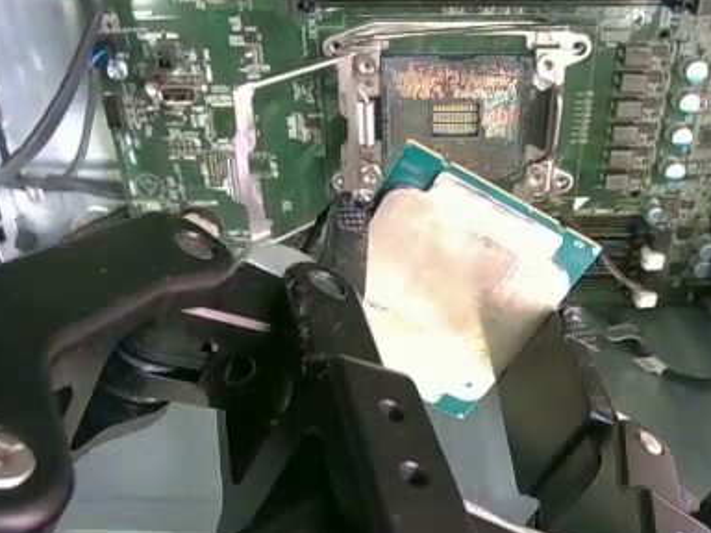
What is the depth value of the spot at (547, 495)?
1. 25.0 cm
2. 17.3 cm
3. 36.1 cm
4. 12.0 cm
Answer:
4. 12.0 cm
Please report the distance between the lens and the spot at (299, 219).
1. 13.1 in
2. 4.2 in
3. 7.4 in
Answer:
1. 13.1 in
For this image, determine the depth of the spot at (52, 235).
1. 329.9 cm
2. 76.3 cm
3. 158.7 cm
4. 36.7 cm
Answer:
4. 36.7 cm
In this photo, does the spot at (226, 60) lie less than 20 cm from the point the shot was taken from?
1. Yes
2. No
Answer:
2. No
